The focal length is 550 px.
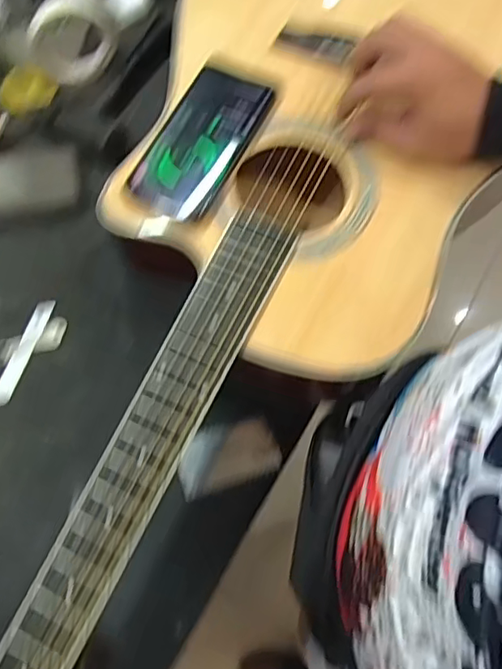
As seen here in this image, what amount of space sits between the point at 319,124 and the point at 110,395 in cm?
31.3

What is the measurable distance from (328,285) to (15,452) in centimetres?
32.3

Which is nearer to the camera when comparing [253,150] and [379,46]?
[379,46]

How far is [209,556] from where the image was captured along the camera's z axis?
1.629 ft

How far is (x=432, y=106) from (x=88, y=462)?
41.8cm

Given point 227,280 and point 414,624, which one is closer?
point 414,624

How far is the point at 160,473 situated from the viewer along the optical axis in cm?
38.9

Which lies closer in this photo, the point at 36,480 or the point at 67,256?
the point at 36,480

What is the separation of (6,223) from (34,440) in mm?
234

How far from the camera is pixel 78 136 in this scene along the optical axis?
61.1 cm

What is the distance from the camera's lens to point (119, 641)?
0.46 metres

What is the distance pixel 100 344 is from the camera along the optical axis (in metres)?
0.55

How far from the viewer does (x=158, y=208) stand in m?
0.47

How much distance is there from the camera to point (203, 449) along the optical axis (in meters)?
0.51

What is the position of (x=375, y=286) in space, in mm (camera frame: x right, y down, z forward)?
(98, -38, 458)

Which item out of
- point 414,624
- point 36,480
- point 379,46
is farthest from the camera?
point 36,480

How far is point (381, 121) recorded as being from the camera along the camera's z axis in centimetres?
46.8

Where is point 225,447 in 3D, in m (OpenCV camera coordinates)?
(-0.025, 0.107, 0.515)

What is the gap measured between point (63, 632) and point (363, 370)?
283 mm

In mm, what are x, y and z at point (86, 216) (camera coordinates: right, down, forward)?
(-178, -127, 585)

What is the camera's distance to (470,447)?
0.27 m

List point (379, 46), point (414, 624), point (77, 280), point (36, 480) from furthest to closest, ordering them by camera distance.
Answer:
point (77, 280) → point (36, 480) → point (379, 46) → point (414, 624)

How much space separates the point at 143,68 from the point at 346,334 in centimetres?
50.3
